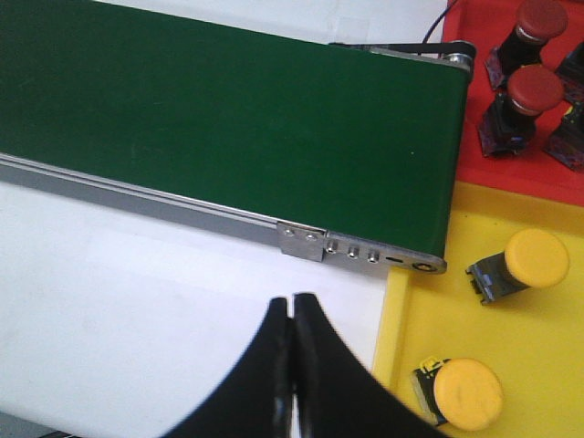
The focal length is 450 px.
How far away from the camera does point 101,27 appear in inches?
14.33

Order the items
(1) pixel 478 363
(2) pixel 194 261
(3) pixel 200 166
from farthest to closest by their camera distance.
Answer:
(2) pixel 194 261 > (3) pixel 200 166 > (1) pixel 478 363

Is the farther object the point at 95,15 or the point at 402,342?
the point at 95,15

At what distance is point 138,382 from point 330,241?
0.177 m

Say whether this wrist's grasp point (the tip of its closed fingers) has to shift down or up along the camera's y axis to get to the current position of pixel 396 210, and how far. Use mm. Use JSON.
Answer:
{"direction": "up", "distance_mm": 31}

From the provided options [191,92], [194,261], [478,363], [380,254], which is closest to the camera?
[478,363]

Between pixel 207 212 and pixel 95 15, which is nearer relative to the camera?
pixel 207 212

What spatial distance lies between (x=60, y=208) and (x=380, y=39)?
1.089 ft

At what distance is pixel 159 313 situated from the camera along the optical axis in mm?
350

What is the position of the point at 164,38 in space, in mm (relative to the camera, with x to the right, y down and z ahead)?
(-98, -134, 358)

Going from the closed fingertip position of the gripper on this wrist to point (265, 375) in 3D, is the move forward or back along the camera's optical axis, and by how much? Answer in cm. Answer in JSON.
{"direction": "back", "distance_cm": 3.9}

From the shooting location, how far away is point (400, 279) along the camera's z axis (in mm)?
322

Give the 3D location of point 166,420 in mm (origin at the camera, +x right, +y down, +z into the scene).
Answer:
(-87, 151, 322)

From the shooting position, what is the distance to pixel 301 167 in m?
0.315

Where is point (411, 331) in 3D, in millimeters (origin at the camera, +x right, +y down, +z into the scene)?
(92, 92, 338)

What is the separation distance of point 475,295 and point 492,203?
7.3 centimetres

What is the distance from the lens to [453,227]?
1.201ft

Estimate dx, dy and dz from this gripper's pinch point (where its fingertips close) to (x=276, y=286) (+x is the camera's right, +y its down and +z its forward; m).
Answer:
(-0.013, 0.030, 0.239)

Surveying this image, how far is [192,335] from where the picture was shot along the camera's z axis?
34.3cm

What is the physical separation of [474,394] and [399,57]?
23.8 centimetres

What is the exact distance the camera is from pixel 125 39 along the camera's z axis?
0.359m

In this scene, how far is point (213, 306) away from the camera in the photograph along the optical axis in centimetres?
35.1

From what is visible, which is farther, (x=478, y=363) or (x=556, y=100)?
(x=556, y=100)

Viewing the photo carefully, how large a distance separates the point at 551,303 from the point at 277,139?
24.0 centimetres

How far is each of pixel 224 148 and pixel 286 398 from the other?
0.863 feet

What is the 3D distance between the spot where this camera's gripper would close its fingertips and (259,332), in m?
0.026

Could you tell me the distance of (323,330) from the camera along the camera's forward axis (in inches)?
3.62
